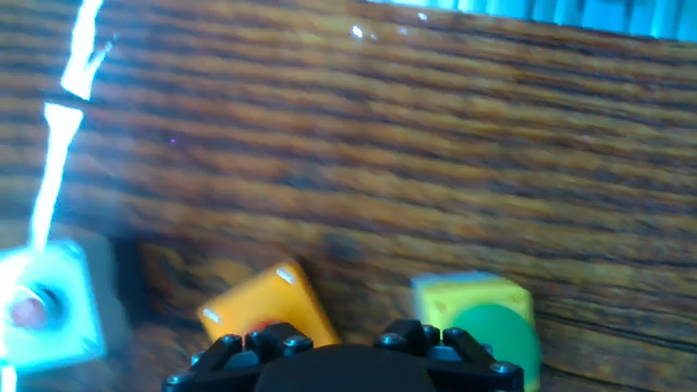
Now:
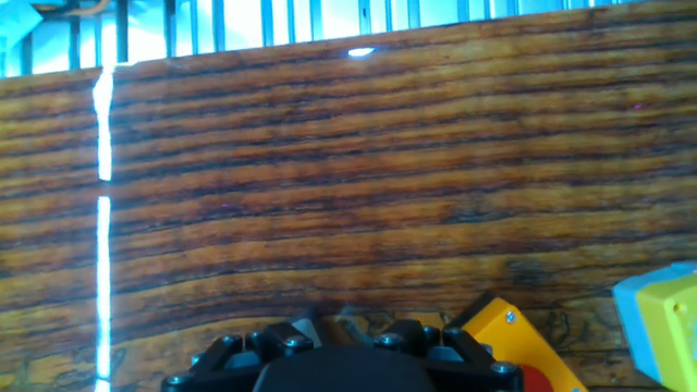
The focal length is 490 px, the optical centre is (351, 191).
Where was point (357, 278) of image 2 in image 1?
[181, 215]
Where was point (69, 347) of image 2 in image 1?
out of view
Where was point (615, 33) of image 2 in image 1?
[476, 42]
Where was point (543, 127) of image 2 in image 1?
[386, 116]
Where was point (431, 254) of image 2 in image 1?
[254, 209]
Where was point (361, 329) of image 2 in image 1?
[175, 264]
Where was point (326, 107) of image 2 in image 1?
[187, 46]
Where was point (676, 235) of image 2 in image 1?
[483, 244]
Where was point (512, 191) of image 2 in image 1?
[343, 167]
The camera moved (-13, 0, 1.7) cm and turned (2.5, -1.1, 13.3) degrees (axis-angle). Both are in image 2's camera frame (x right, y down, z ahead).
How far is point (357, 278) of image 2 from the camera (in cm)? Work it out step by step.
Match in image 1: (181, 215)
Lens distortion: small
Corrected for the turn = (181, 215) rotated by (-2.5, 1.1, -13.3) degrees = (203, 273)
Shift in x = 203 − 357 = -154 px
Pixels from centre = 203 − 351 = -148 px
Depth = (focal length × move right − pixels from centre × move ahead) ÷ shift = (490 × (-13) − (-148) × 1.7) ÷ (-154) = (-6370 − (-251.6)) ÷ (-154) = -6118.4 ÷ (-154) = 39.7 cm
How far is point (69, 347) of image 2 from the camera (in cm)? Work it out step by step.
Match in image 1: out of view, so can't triangulate
Depth ≈ 39.4 cm
